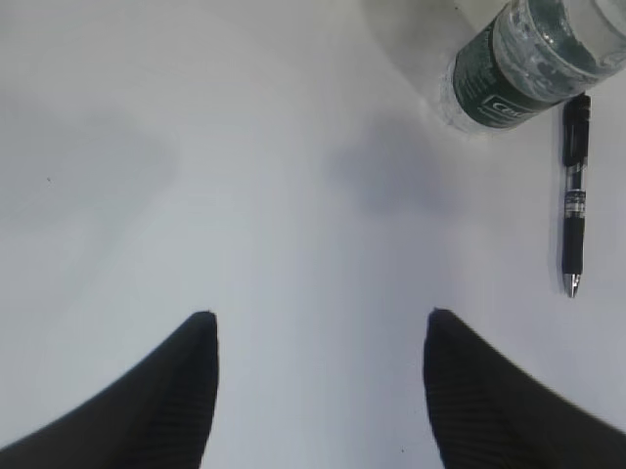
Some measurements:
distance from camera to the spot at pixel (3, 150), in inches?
Approximately 11.8 in
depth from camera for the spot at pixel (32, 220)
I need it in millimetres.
Approximately 298 mm
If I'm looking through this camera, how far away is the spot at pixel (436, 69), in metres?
Approximately 0.332 m
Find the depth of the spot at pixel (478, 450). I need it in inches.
Approximately 3.4 in
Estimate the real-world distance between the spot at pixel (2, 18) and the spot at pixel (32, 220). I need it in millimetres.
Approximately 130 mm
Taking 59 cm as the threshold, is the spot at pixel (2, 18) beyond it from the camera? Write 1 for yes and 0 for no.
0
